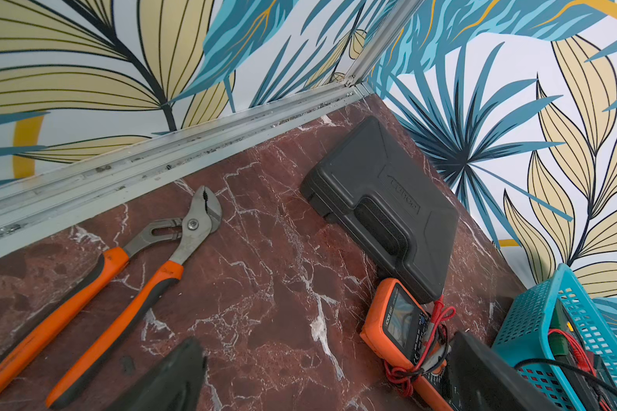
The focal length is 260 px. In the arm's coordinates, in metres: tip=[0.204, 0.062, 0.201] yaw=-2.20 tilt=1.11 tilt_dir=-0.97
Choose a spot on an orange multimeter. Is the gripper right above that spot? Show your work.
Orange multimeter: pixel (395, 327)
Spot straight below the gripper: (206, 357)
Error right in the picture ≈ 0.191 m
Error up in the picture ≈ 0.028 m
Picture right, in the arm's axes = (cos(yaw), sin(yaw)) = (cos(-2.20), sin(-2.20)) = (-0.589, -0.808)
Picture up, in the arm's axes = (-sin(yaw), cos(yaw)) = (0.808, -0.589)
Move = error right × picture right + error up × picture up = 0.191 × (-0.589, -0.808) + 0.028 × (0.808, -0.589) = (-0.090, -0.171) m
New position = tip + move = (0.204, 0.062) + (-0.090, -0.171) = (0.114, -0.109) m
Distance to move = √((-0.090)² + (-0.171)²) = 0.193 m
Lined up (within 0.02 m)? 0.193 ≥ 0.02, so no
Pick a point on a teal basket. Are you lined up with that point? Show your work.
Teal basket: pixel (521, 342)
Spot straight below the gripper: (206, 357)
Error right in the picture ≈ 0.429 m
Error up in the picture ≈ 0.019 m
Picture right, in the arm's axes = (cos(yaw), sin(yaw)) = (cos(-2.20), sin(-2.20)) = (-0.589, -0.808)
Picture up, in the arm's axes = (-sin(yaw), cos(yaw)) = (0.808, -0.589)
Move = error right × picture right + error up × picture up = 0.429 × (-0.589, -0.808) + 0.019 × (0.808, -0.589) = (-0.237, -0.358) m
New position = tip + move = (0.204, 0.062) + (-0.237, -0.358) = (-0.033, -0.296) m
Distance to move = √((-0.237)² + (-0.358)²) = 0.429 m
Lined up (within 0.02 m)? 0.429 ≥ 0.02, so no
